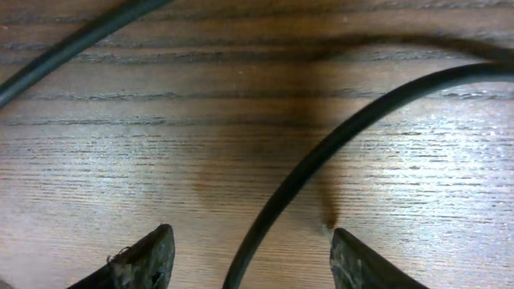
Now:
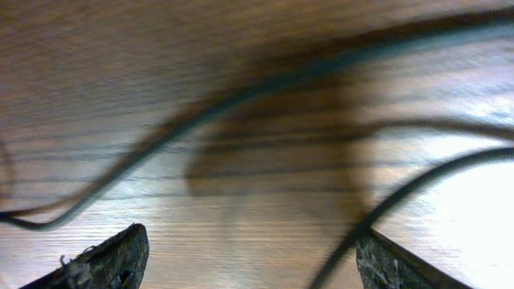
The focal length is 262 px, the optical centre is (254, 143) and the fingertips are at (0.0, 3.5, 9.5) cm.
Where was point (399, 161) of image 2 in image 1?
[372, 91]
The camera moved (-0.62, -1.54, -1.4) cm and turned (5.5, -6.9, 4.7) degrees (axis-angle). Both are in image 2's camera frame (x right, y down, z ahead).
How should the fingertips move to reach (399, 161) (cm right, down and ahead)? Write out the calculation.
Same point in image 1: (372, 91)
Lens distortion: small
Without the rotation = (372, 91) rotated by (-5.5, 6.9, -4.7) degrees = (406, 103)
Shift in y = 103 - 161 = -58 px
Pixels from centre = 103 - 143 = -40 px
Depth = (focal length * move down - pixels from centre * move ahead) / shift = (262 * (-1.54) - (-40) * (-1.4)) / (-58) = (-403.48 - 56) / (-58) = -459.48 / (-58) = 7.9 cm
Right of the camera = (x - centre x) * depth / focal length = (399 - 254) * 7.9 / 262 = 4.4 cm
Down from the camera = (y - centre y) * depth / focal length = (161 - 143) * 7.9 / 262 = 0.5 cm
From the fingertips = (right, down, depth) - fingertips = (4.4, 0.5, 7.9) - (0.0, 3.5, 9.5) = (4.4, -3.0, -1.6) cm
Between the fingers? no
